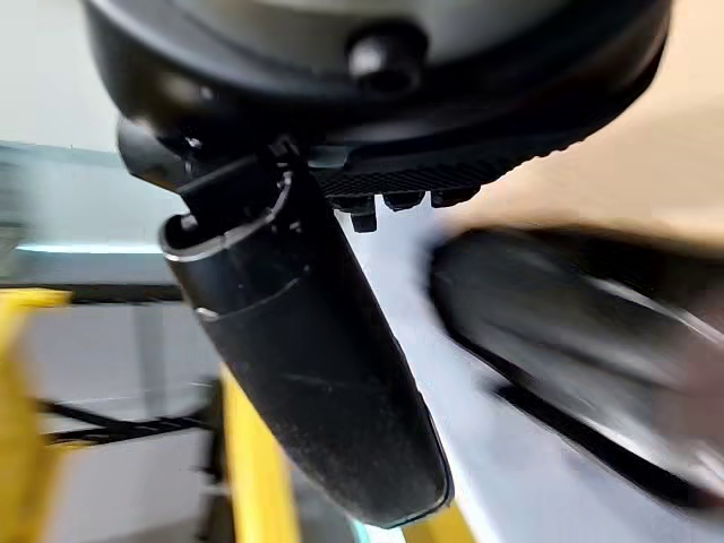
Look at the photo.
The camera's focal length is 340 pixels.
1. i need the depth for the point at (420, 514)
Use cm. Digits only.
8.5
2. What depth would a depth sensor at the camera report for the point at (235, 41) in cm? Digits only.
4.4
3. Hey, which is nearer the camera, the point at (332, 145) or the point at (350, 508)?
point at (332, 145)
